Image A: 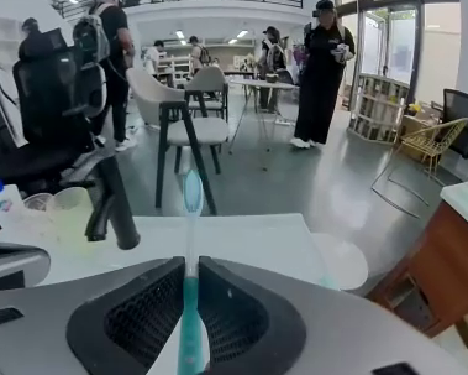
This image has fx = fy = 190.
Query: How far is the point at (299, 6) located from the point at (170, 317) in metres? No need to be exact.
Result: They're about 6.87 m apart.
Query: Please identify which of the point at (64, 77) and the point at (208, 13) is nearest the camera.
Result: The point at (64, 77).
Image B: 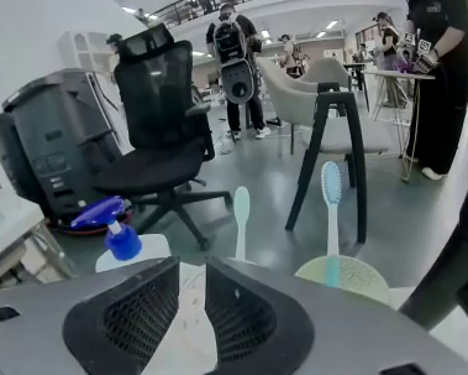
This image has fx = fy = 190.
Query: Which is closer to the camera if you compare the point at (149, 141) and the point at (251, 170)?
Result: Should be the point at (149, 141).
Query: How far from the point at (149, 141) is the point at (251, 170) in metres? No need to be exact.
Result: Approximately 0.85 m.
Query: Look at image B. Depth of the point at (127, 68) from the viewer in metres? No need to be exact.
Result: Around 0.84 m.
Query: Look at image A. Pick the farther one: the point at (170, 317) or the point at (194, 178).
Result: It would be the point at (194, 178).
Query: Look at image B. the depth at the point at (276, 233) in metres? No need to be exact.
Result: 0.94 m, roughly.
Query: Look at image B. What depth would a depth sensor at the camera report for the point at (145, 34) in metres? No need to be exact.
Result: Maybe 0.78 m.
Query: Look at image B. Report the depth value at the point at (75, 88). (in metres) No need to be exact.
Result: 0.72 m or so.
